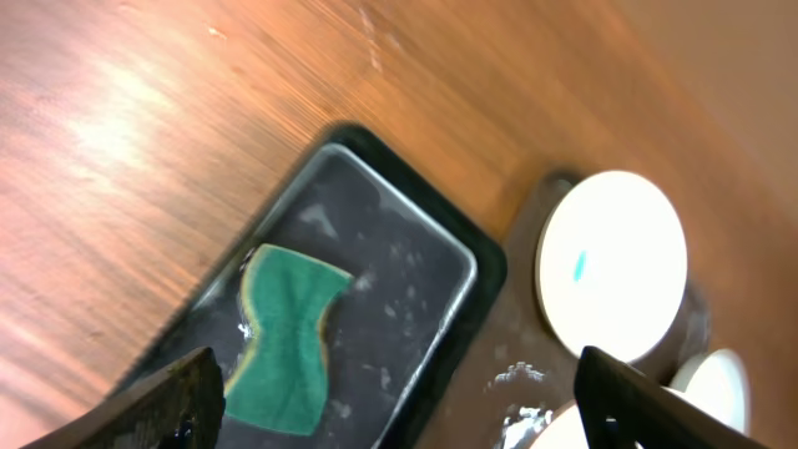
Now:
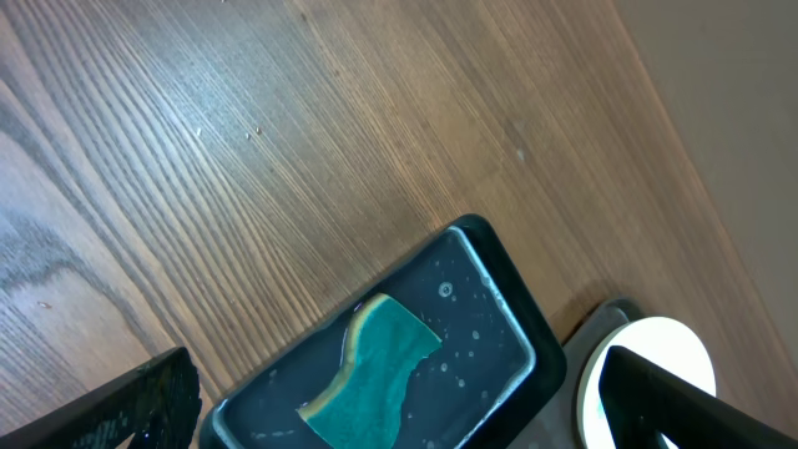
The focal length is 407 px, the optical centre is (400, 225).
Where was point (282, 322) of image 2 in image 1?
[162, 309]
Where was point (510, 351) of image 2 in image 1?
[441, 260]
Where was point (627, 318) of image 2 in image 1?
[571, 185]
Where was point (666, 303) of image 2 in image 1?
[612, 160]
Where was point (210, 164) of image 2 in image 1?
out of view
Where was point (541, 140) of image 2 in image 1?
[416, 19]
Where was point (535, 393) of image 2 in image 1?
[482, 296]
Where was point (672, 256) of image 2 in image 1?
[607, 108]
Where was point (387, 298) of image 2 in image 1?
[268, 248]
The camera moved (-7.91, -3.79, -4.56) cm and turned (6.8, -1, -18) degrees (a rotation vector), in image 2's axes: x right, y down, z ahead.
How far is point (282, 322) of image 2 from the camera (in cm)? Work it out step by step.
Same point in image 1: (162, 309)
Lens distortion: small
Corrected for the turn = (162, 309) rotated by (-6.8, 1, 18) degrees = (145, 280)
Parallax in x = 145 - 282 = -137 px
Pixels from centre = 145 - 400 = -255 px
Depth = (focal length * move right - pixels from centre * move ahead) / parallax = (407 * (-7.91) - (-255) * (-4.56)) / (-137) = (-3219.37 - 1162.8) / (-137) = -4382.17 / (-137) = 32.0 cm
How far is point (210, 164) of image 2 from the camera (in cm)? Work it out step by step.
Same point in image 1: out of view, so can't triangulate
Estimated depth ~ 29.9 cm
